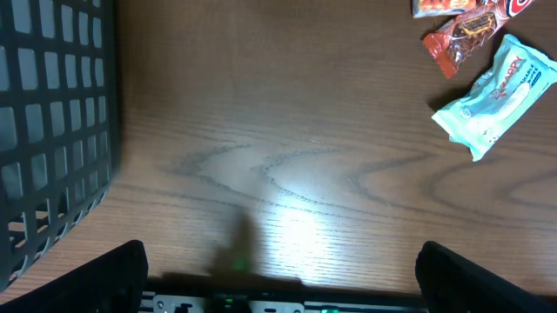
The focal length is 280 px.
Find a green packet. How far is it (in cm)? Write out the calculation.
Location: (479, 116)
Edges: (478, 79), (519, 116)
Size in pixels = √((519 − 478)² + (116 − 79)²) = 55 px
True size ≈ 5.7 cm
Depth = focal length × true size ÷ size in pixels = 280 × 5.7 ÷ 55 = 29.0 cm
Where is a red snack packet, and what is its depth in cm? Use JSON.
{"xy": [451, 43], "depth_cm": 29.6}
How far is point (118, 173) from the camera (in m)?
0.350
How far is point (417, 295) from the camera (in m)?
0.394
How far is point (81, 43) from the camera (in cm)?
24.1
